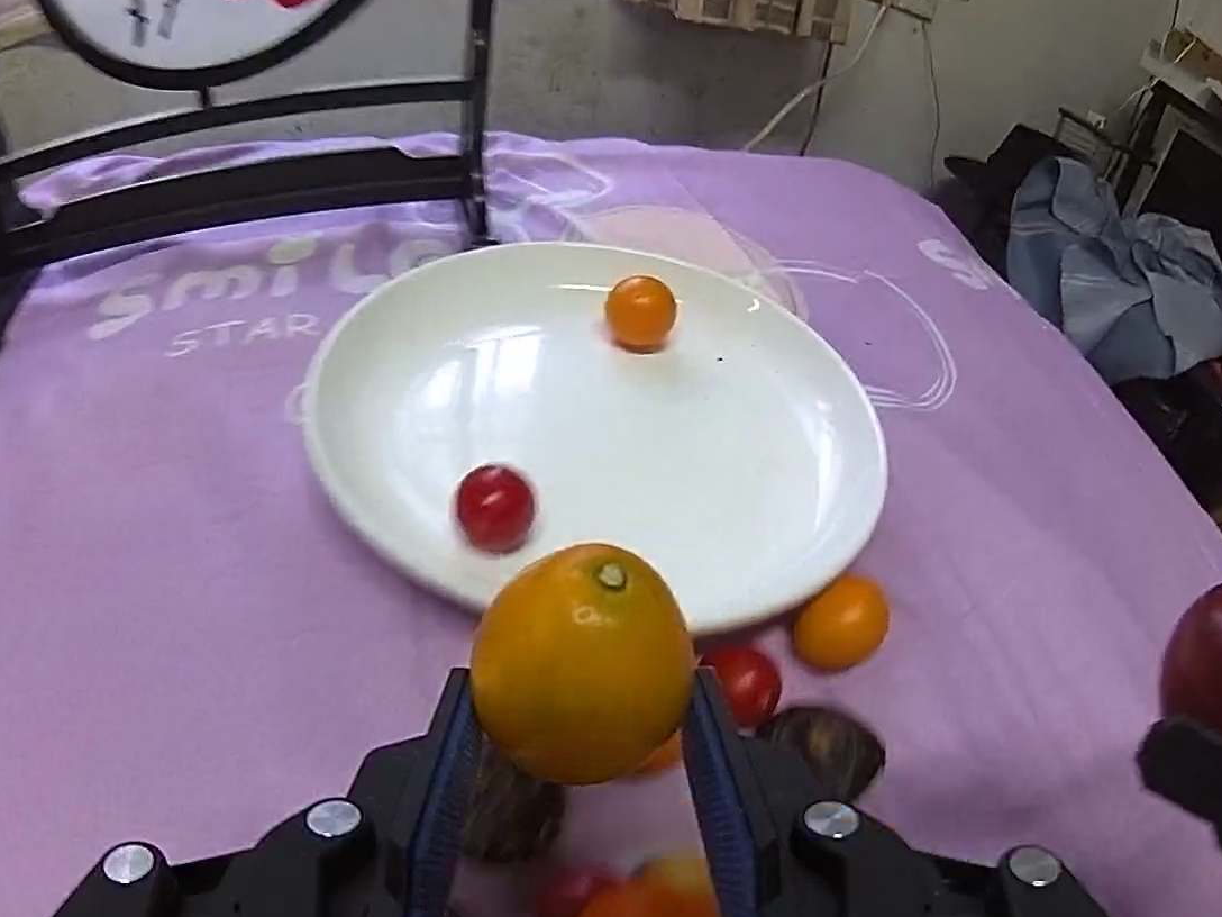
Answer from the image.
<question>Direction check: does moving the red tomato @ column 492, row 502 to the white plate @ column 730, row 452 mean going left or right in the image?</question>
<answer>right</answer>
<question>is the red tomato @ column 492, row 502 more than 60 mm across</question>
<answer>no</answer>
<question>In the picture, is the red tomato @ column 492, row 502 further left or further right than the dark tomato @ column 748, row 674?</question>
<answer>left</answer>
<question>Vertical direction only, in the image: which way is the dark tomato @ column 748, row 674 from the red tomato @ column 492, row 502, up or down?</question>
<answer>down</answer>
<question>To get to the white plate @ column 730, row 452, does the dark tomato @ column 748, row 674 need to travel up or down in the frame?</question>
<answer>up</answer>
